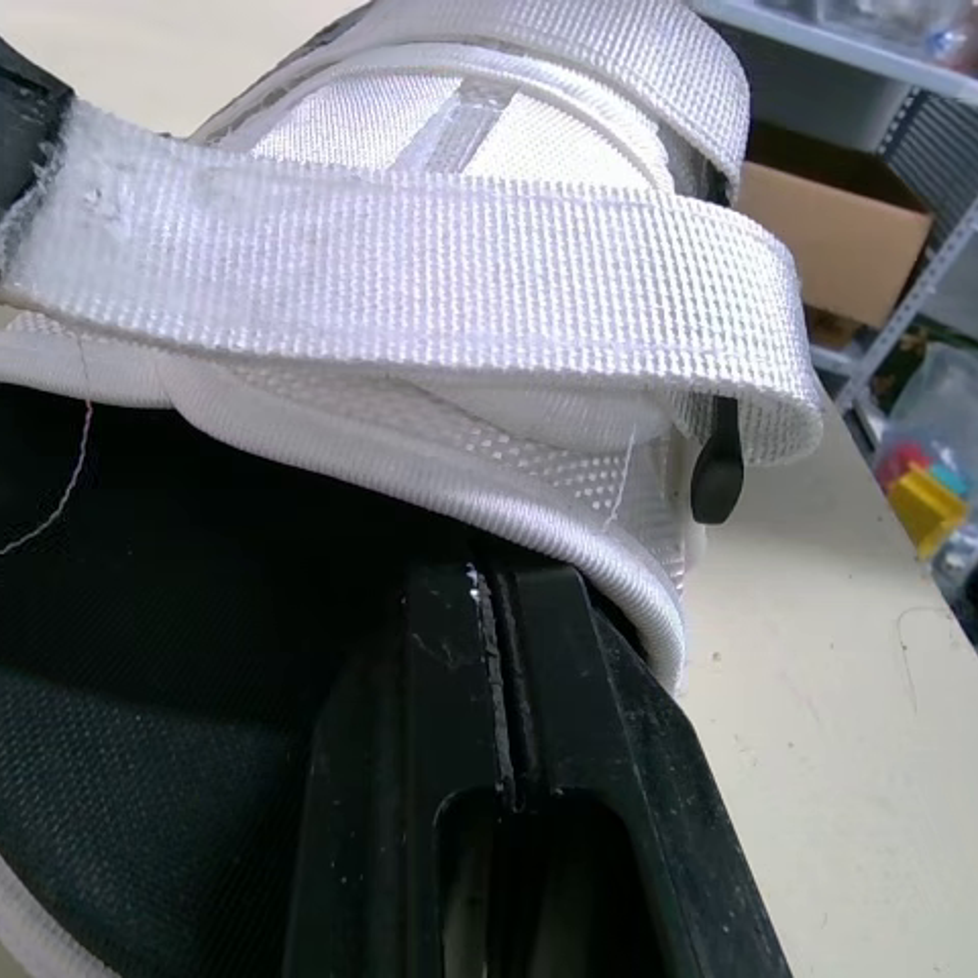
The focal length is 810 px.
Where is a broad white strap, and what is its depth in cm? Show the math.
Position in the image: (153, 239)
Opposite edges: (32, 196), (806, 347)
Size in pixels = sqrt((806 - 32)**2 + (347 - 196)**2) = 789 px
Actual size ~ 7.3 cm
Depth = focal length * actual size / size in pixels = 810 * 7.3 / 789 = 7.5 cm
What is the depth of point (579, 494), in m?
0.085
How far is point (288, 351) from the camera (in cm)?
7.1
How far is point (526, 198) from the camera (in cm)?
7.9
